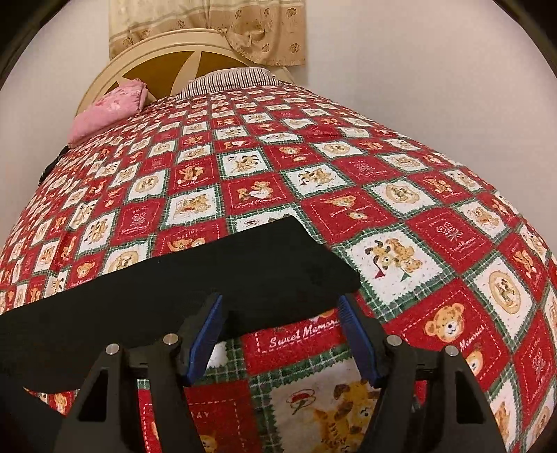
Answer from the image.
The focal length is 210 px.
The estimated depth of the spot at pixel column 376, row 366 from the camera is 6.2 cm.
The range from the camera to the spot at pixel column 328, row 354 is 11.5 cm.
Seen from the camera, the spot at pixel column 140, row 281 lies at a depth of 17.6 cm.
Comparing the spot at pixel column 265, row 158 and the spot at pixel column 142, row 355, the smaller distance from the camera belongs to the spot at pixel column 142, row 355.
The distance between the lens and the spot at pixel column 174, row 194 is 29.5 cm.
